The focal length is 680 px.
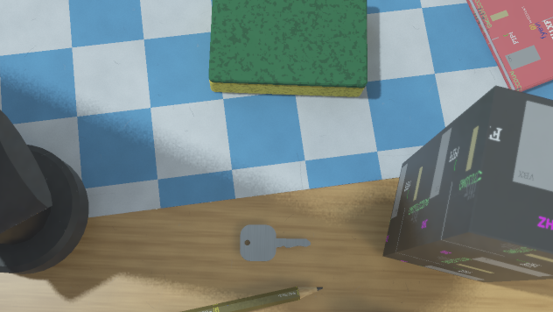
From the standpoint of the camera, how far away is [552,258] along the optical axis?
0.312 m

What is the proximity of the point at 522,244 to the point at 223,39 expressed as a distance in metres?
0.267

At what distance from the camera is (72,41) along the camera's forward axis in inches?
20.24

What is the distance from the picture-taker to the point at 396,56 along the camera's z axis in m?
0.523

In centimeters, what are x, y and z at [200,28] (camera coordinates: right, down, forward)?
(-5.8, -9.8, 52.1)

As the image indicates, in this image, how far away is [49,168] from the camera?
460 mm

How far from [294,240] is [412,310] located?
0.096 m

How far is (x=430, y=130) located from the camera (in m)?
0.512

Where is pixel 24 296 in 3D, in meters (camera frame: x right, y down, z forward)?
(-0.175, 0.097, 0.478)

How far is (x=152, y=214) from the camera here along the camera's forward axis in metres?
0.493

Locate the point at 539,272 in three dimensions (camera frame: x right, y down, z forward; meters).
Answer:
(0.140, 0.061, 0.367)

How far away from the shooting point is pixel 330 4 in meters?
0.497

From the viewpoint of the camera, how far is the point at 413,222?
418mm

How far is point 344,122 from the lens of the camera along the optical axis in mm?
511
